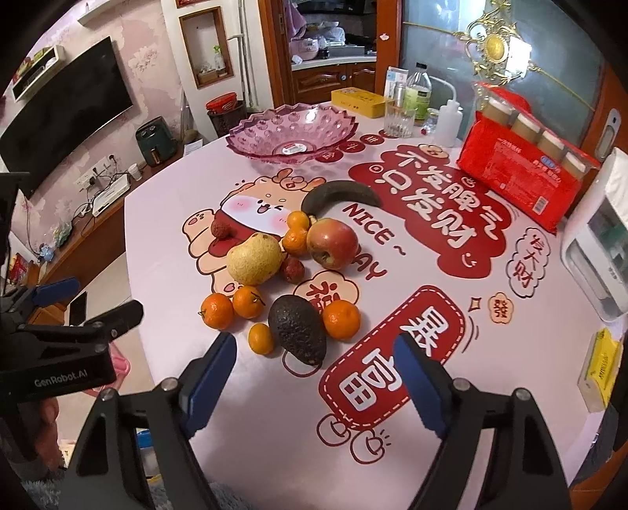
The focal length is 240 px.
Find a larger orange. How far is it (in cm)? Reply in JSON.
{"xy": [342, 319], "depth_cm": 25.3}
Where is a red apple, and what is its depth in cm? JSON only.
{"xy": [333, 243], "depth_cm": 28.1}
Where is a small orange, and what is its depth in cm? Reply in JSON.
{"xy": [261, 338], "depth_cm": 25.6}
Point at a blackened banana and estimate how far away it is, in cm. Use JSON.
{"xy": [340, 198], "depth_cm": 38.7}
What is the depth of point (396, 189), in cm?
40.7
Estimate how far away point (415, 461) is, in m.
0.189
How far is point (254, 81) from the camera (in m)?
1.188
